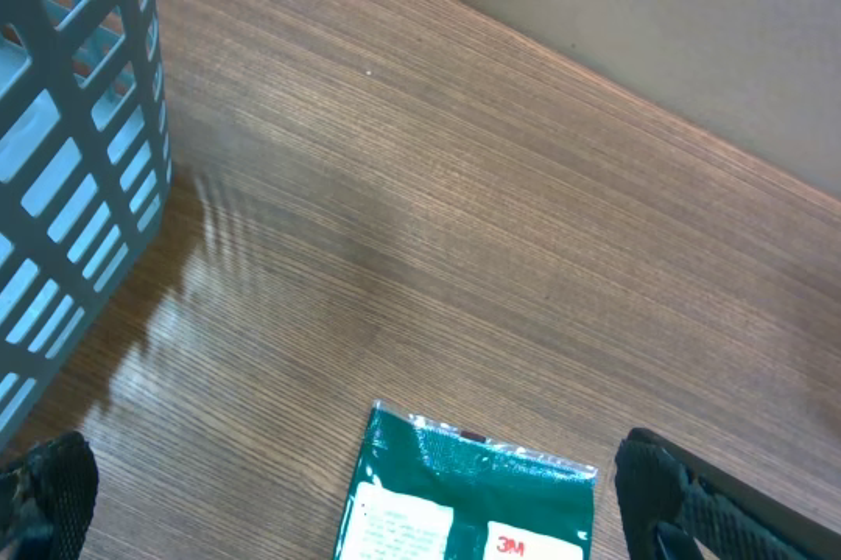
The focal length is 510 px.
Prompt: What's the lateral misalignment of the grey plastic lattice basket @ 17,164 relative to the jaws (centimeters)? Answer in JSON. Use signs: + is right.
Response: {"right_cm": -9.9}

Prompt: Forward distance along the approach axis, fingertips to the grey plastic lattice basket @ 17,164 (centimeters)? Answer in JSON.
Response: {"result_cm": 7.5}

